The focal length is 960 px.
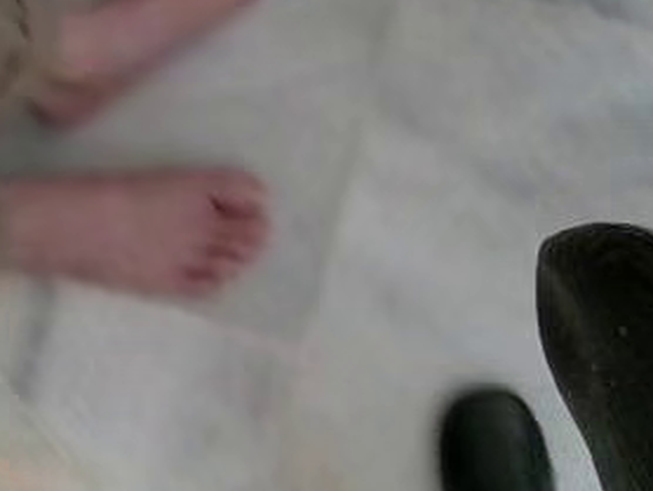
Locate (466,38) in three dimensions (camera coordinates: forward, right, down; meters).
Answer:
(0.683, 0.096, -0.145)

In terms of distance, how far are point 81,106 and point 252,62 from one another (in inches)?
5.04

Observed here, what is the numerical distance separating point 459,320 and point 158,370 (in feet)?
0.69

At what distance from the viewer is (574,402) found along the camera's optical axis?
4.16 inches

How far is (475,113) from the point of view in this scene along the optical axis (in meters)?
0.68

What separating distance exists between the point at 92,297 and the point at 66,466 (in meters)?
0.12

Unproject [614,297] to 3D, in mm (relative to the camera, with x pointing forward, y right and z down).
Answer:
(91, 25, 4)

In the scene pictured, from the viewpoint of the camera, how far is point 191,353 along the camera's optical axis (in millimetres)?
674

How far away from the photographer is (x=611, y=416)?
95 mm

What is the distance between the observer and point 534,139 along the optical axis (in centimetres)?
67.8

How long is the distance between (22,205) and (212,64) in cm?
17.9

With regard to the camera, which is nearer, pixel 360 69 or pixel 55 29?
pixel 55 29

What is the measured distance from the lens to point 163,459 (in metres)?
0.67

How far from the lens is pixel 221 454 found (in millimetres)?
670

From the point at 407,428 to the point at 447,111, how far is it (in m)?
0.22

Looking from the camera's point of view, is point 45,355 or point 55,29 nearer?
point 55,29

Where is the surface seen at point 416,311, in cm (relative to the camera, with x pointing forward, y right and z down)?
(67.3, 5.9, 4.4)

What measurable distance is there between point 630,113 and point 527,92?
6.8cm

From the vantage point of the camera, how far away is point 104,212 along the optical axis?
627 millimetres

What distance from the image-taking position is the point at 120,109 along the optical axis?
684 millimetres

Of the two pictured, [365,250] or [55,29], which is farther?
[365,250]
